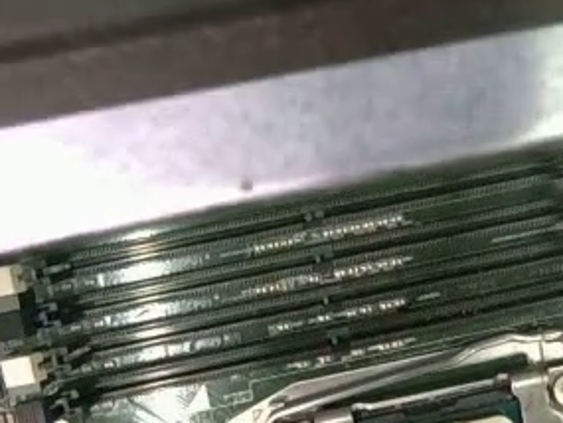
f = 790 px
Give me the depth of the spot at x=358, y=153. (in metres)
0.04m.

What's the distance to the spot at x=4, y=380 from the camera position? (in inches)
7in.

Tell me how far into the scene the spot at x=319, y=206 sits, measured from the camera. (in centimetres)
19cm.

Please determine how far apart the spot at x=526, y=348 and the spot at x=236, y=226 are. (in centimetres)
8cm.

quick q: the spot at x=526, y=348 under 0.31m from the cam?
Yep.

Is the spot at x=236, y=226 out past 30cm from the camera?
Nope.

